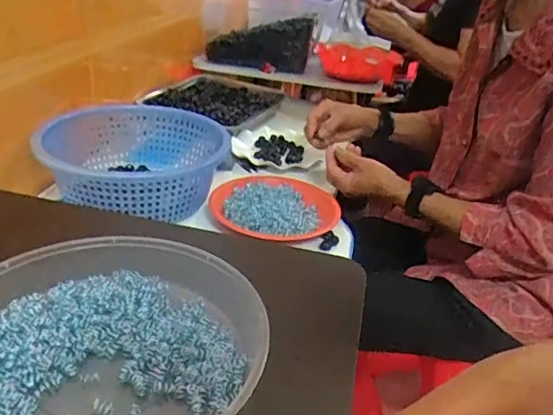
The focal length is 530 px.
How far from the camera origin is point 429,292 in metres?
0.811

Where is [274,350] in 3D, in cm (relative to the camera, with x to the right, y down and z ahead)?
(-0.2, 19.1, 70.6)

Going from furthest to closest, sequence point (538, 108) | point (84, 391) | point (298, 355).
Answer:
point (298, 355) > point (538, 108) > point (84, 391)

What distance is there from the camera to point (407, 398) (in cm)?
138.1

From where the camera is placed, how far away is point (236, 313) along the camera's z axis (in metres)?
0.427

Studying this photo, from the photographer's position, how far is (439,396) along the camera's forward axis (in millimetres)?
293

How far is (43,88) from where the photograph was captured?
0.933 metres

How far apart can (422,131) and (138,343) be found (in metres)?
0.765

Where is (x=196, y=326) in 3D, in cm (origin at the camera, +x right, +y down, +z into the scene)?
(-6.4, 9.4, 41.8)

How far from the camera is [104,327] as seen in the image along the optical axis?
0.412 meters

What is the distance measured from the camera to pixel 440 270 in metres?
0.823

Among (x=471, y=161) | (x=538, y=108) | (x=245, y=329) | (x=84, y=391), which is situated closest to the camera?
(x=84, y=391)

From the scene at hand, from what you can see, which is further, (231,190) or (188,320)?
(231,190)

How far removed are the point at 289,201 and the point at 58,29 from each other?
48.1 centimetres

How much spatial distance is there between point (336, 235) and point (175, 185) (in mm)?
243

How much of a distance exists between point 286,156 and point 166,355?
2.281ft

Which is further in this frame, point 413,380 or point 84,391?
point 413,380

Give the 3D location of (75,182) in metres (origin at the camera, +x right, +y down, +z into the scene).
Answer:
(-0.268, -0.034, 0.703)

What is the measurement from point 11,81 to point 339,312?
2.300 ft

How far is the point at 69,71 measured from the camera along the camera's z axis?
36.28 inches

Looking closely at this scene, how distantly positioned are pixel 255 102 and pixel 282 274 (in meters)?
0.746

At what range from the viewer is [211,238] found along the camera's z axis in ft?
1.928

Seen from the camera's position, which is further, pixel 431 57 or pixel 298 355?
pixel 431 57
